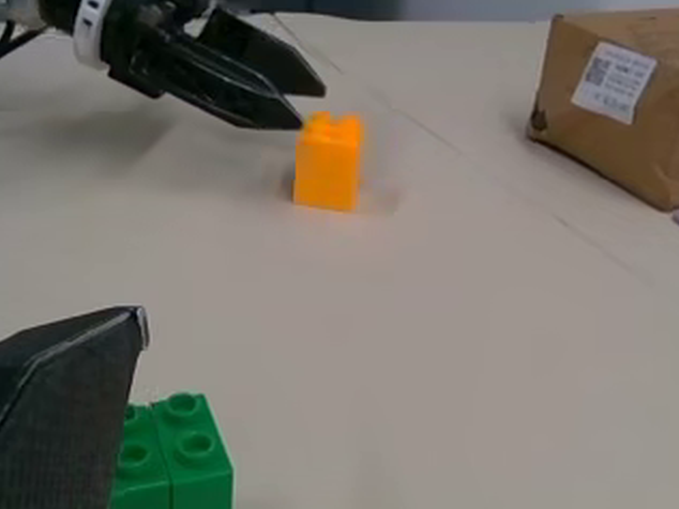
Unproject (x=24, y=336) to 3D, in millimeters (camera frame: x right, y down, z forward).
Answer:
(-32, 8, 86)

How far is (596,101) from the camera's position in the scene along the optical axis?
0.492m

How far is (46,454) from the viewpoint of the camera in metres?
0.074

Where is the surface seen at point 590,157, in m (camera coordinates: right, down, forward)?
(0.155, -0.061, 0.518)

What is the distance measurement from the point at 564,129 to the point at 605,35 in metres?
0.066

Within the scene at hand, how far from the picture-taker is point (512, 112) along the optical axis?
23.97 inches

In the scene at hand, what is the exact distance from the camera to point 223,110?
41.3cm

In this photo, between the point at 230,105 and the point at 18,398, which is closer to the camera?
the point at 18,398

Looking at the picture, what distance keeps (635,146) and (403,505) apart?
0.305m

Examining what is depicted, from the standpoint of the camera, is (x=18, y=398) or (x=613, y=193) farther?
(x=613, y=193)

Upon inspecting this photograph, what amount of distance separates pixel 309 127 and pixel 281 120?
14mm

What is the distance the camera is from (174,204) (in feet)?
1.385

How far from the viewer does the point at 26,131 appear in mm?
471

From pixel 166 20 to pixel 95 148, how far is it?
0.298 ft

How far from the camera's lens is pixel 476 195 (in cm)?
48.0

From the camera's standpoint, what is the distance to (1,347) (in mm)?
81

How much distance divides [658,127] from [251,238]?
237mm

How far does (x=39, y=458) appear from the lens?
0.073m

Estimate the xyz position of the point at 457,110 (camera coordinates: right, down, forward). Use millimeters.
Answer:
(84, -103, 602)
